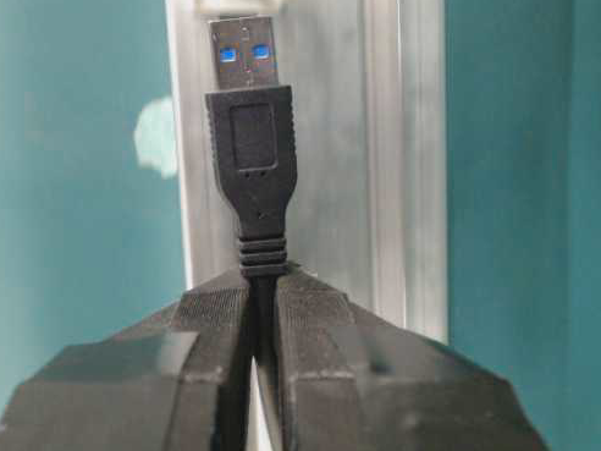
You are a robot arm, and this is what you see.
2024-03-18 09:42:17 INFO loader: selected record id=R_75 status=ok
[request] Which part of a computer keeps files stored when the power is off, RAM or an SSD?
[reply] An SSD
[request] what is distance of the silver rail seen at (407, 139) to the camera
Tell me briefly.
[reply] 18.9 cm or so.
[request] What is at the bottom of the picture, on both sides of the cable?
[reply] They are the dark jaws of a gripper.
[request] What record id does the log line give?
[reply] The record id is R_75.
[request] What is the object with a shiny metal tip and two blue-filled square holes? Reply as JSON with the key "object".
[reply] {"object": "USB connector"}
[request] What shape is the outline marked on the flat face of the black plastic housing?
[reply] The outline is a rectangle.
